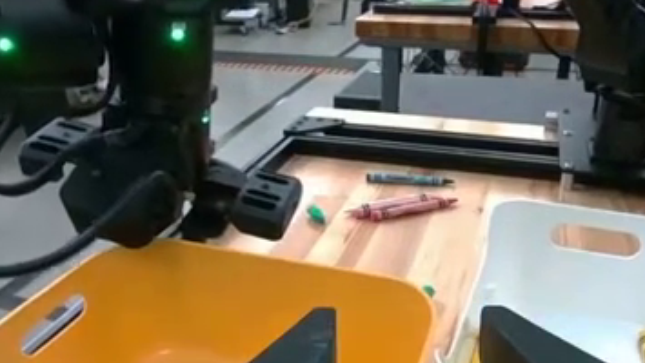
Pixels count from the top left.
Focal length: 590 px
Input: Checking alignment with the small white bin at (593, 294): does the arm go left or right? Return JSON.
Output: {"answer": "right"}
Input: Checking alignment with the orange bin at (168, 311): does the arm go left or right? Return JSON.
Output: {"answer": "left"}
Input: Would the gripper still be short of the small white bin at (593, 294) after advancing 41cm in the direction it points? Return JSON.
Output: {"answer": false}
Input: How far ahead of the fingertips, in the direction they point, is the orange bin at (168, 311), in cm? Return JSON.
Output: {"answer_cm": 23.5}
